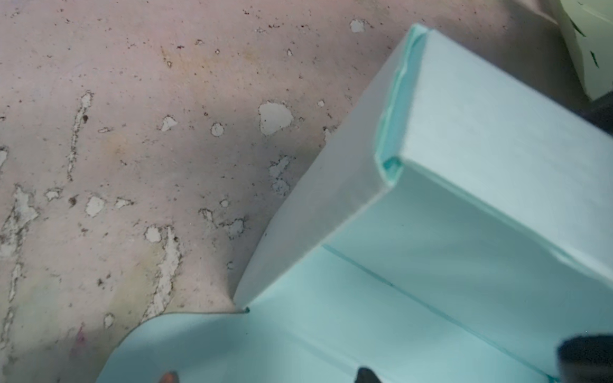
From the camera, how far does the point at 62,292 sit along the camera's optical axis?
12.0 centimetres

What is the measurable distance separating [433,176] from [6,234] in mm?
144

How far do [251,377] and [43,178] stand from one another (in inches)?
4.31

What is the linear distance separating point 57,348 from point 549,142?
15.3 centimetres

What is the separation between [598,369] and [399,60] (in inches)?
2.86

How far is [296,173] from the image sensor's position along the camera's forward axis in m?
0.18

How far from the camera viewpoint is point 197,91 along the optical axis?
17.5cm

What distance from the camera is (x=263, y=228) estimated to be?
0.522 ft

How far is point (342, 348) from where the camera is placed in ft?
0.49

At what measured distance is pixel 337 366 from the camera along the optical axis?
0.15 metres

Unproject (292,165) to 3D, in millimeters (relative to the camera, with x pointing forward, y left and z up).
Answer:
(178, 8, 12)

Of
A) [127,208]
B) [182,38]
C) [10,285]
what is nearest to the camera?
[10,285]

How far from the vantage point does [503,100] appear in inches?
3.42

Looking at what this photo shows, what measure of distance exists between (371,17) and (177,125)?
0.16 m

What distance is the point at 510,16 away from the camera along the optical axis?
12.68 inches

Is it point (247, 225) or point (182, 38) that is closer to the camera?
point (247, 225)

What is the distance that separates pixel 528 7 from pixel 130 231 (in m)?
0.38

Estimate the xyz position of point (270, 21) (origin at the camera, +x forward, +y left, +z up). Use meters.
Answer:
(0.214, 0.023, 0.097)

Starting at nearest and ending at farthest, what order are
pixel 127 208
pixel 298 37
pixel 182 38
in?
pixel 127 208, pixel 182 38, pixel 298 37

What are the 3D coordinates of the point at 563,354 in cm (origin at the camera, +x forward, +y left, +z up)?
(8.9, -5.7, -3.4)

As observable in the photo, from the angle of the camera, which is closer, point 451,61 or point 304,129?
point 451,61

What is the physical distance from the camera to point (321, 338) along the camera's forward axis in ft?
0.48

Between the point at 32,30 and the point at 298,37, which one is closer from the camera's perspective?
the point at 32,30
